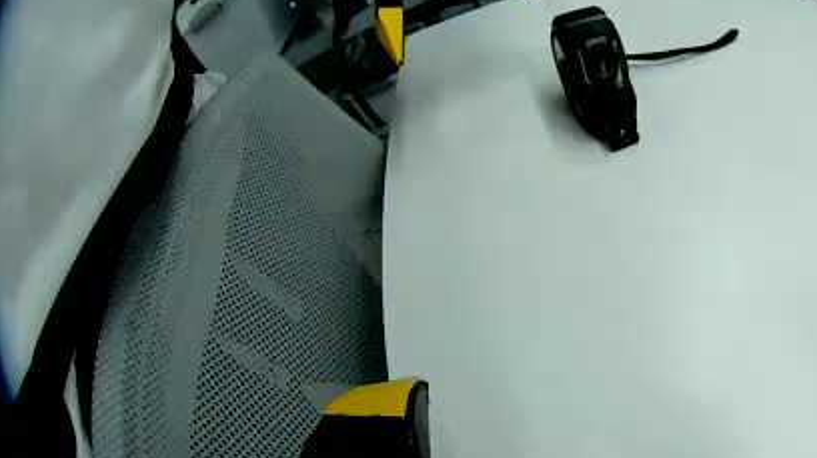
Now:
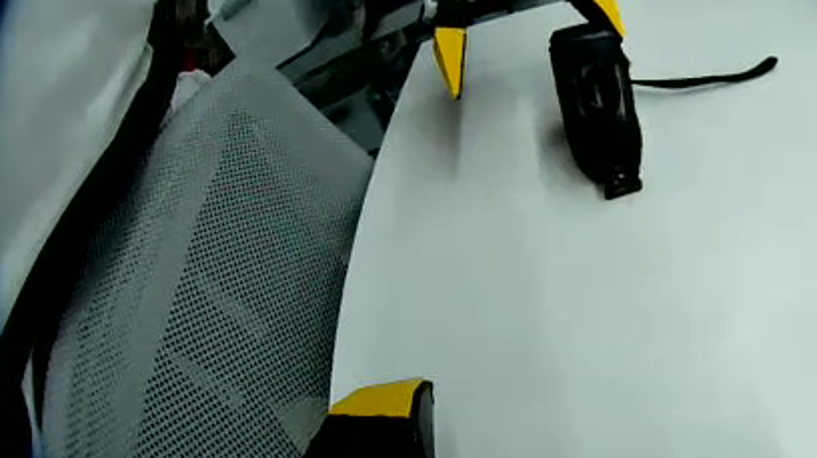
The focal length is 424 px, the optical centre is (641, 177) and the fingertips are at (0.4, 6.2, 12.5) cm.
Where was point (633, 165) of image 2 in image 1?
[631, 123]
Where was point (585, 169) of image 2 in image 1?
[589, 129]
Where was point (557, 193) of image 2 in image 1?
[564, 151]
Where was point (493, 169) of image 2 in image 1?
[501, 136]
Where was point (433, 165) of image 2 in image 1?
[447, 139]
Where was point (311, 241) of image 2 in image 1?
[339, 222]
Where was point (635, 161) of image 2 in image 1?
[632, 119]
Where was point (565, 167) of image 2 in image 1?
[570, 129]
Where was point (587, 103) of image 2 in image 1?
[593, 73]
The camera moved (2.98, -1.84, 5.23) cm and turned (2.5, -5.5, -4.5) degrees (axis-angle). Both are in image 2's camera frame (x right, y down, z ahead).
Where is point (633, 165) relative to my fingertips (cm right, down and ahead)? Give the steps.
Same point in image 1: (631, 123)
Lens distortion: small
Corrected for the turn = (631, 123) rotated by (-2.5, 5.5, 4.5) degrees = (675, 143)
Disparity in x = 675 - 633 = 42 px
Pixels from centre = 675 - 641 = 34 px
Depth = (focal length * move right - pixels from centre * move ahead) / disparity = (424 * 2.98 - 34 * 5.23) / 42 = (1263.52 - 177.82) / 42 = 1085.7 / 42 = 25.9 cm
Right of the camera = (x - centre x) * depth / focal length = (633 - 641) * 25.9 / 424 = -0.5 cm
Down from the camera = (y - centre y) * depth / focal length = (165 - 177) * 25.9 / 424 = -0.7 cm
From the fingertips = (right, down, depth) - fingertips = (-0.5, -0.7, 25.9) - (0.4, 6.2, 12.5) = (-0.9, -6.9, 13.4) cm
If I closed now, would that point be between the fingertips? no
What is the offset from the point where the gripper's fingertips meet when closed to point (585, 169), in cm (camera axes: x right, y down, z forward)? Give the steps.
Same point in image 1: (589, 129)
Lens distortion: small
Corrected for the turn = (589, 129) rotated by (-2.5, 5.5, 4.5) degrees = (633, 146)
Disparity in x = 633 - 585 = 48 px
Pixels from centre = 633 - 641 = -8 px
Depth = (focal length * move right - pixels from centre * move ahead) / disparity = (424 * 2.98 - (-8) * 5.23) / 48 = (1263.52 - (-41.84)) / 48 = 1305.36 / 48 = 27.2 cm
Right of the camera = (x - centre x) * depth / focal length = (585 - 641) * 27.2 / 424 = -3.6 cm
Down from the camera = (y - centre y) * depth / focal length = (169 - 177) * 27.2 / 424 = -0.5 cm
From the fingertips = (right, down, depth) - fingertips = (-3.6, -0.5, 27.2) - (0.4, 6.2, 12.5) = (-4.0, -6.7, 14.7) cm
If I closed now, would that point be between the fingertips? no
